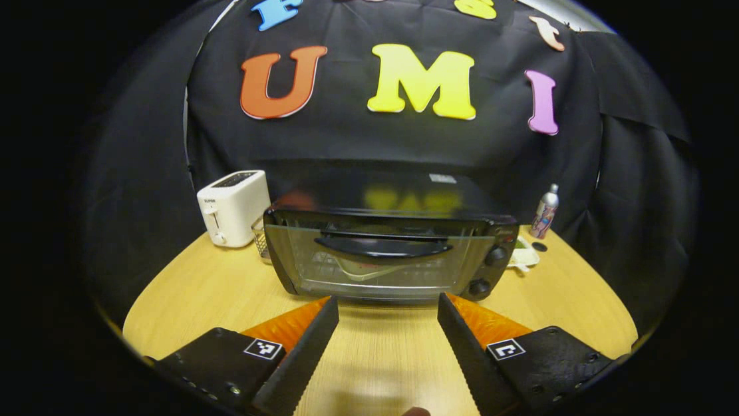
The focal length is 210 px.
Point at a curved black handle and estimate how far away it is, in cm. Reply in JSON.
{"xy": [362, 249], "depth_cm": 21.1}
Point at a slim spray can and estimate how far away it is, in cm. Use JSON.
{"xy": [549, 203], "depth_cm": 44.6}
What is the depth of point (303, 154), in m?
0.567
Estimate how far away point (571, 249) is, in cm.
42.8
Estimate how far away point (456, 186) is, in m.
0.331
